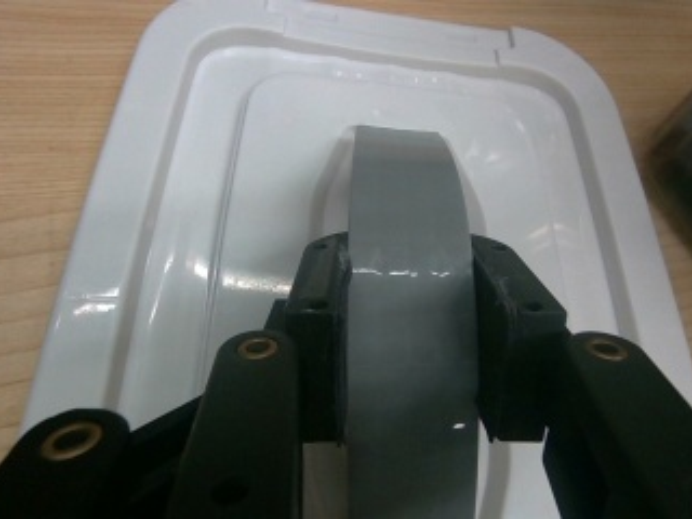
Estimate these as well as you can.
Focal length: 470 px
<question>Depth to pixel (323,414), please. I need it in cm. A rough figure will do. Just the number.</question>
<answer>8</answer>
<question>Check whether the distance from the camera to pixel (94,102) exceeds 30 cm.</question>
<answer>No.</answer>
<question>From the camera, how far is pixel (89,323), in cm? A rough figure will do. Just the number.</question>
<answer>13</answer>
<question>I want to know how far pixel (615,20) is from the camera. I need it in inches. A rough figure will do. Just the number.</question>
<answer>8</answer>
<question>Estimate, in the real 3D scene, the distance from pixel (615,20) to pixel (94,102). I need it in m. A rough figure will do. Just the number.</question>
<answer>0.22</answer>
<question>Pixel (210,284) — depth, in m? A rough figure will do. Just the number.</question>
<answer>0.14</answer>
